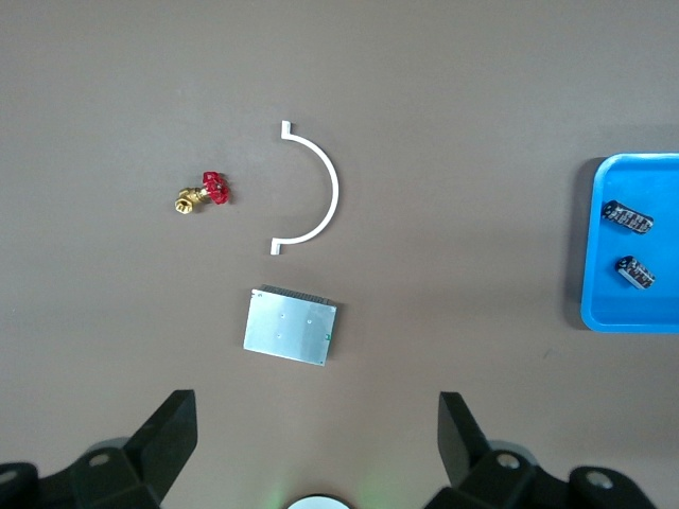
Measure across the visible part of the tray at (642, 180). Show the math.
True span ≈ 26.1 cm
Edges: (630, 154), (630, 332)
Span in pixels = 332 − 154 = 178 px
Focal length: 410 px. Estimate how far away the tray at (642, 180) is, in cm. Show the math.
Depth = focal length × true span ÷ span in pixels = 410 × 26.1 ÷ 178 = 60.1 cm
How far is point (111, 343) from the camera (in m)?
0.686
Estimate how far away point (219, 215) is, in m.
0.641
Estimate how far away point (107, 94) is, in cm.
61.6
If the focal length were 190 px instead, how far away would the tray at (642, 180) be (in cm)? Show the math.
Depth = focal length × true span ÷ span in pixels = 190 × 26.1 ÷ 178 = 27.9 cm
